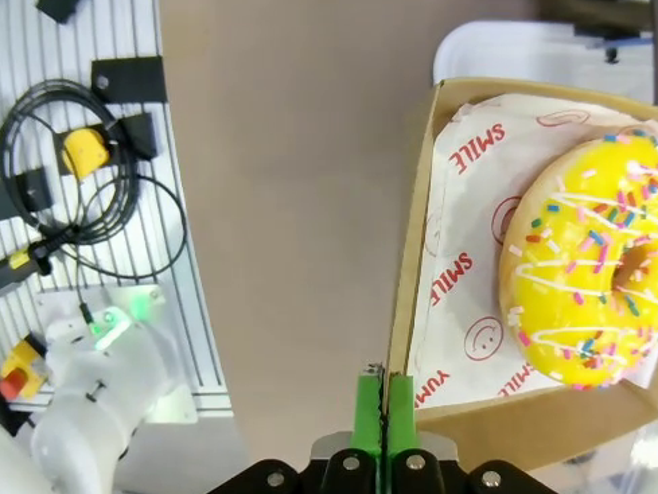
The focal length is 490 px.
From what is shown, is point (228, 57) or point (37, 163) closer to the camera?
point (228, 57)

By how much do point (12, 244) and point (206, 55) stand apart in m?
0.465

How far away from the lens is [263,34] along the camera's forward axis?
15.92 inches

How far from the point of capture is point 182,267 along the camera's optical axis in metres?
0.641

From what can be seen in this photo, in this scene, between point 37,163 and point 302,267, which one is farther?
point 37,163

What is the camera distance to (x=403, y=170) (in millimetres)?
436

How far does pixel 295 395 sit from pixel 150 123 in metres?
0.373

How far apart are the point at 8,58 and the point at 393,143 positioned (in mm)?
565

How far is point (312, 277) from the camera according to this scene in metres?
0.476

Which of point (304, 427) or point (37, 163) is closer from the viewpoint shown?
point (304, 427)

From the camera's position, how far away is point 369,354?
50.2 cm

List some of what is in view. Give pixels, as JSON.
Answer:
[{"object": "yellow sprinkled donut", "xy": [610, 256]}, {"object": "cardboard box", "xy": [412, 273]}]

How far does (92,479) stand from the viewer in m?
0.446

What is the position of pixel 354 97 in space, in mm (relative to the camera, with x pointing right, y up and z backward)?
(21, 133, -418)

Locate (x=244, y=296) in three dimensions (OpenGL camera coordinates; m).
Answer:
(-0.087, -0.050, -0.488)

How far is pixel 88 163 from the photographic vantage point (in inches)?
22.18

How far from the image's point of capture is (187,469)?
1.794 metres

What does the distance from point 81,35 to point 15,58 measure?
0.119 m
